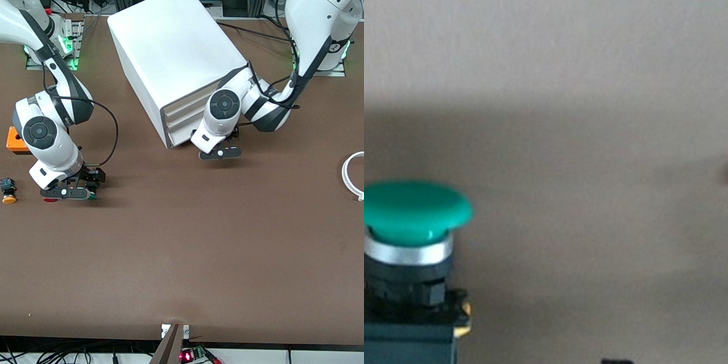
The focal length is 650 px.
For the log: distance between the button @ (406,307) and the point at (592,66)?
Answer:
0.100 metres
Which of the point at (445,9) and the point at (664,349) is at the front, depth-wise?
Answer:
the point at (445,9)
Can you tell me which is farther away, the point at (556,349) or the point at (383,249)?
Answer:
the point at (556,349)
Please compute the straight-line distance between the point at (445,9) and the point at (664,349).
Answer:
0.144 metres
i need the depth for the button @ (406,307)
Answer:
0.206 metres
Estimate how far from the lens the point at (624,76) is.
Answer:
0.224 metres
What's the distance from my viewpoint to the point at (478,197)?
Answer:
0.225 metres
